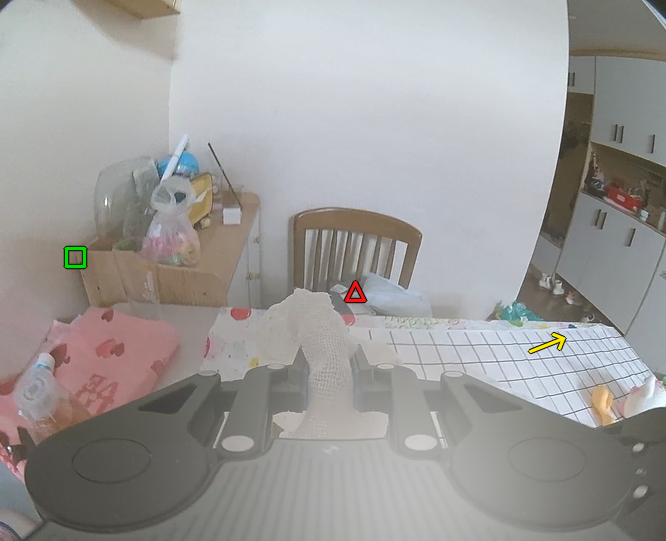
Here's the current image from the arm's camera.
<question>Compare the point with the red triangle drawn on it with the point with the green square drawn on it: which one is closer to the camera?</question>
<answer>the point with the green square drawn on it</answer>
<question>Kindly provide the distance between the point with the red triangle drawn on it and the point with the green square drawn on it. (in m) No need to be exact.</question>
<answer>0.87 m</answer>
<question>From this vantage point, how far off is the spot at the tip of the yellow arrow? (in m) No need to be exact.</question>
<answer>0.57 m</answer>
